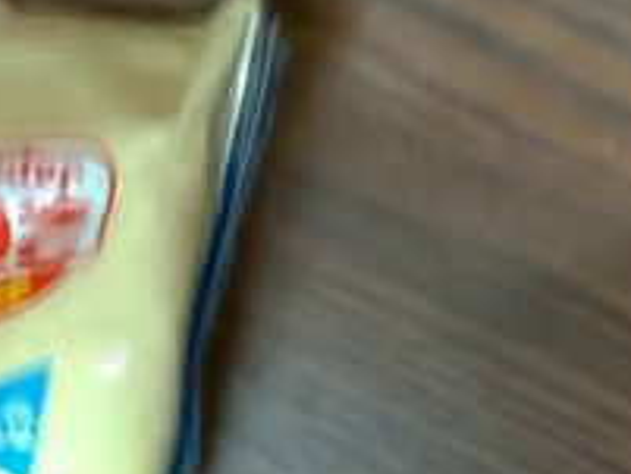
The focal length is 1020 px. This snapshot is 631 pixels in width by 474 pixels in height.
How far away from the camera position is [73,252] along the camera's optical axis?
154 millimetres

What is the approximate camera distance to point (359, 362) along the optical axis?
0.616 ft

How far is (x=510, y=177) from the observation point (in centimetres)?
17.4

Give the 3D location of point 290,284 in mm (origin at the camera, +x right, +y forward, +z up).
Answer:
(-5, 185, -8)

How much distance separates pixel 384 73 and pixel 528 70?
2.4 cm

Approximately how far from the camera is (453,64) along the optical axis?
0.556 feet

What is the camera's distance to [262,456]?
19.6 centimetres

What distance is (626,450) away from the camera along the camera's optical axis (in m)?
0.186

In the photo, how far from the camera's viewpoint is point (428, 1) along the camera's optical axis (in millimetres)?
167

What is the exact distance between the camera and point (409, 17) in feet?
0.552

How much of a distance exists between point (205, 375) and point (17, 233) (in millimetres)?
53

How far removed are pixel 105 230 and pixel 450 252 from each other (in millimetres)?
61

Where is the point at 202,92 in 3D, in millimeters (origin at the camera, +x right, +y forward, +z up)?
(-17, 153, 22)

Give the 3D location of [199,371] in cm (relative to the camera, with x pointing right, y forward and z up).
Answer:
(-2.2, 19.1, -2.5)

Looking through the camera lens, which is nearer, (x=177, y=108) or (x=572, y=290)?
(x=177, y=108)

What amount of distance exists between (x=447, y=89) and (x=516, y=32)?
0.047ft

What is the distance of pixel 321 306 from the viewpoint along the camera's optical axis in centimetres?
18.6

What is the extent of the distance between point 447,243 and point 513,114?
0.025m

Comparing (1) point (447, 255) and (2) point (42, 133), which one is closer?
(2) point (42, 133)

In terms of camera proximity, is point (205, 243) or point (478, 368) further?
point (478, 368)

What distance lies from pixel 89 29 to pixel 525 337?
3.63 inches
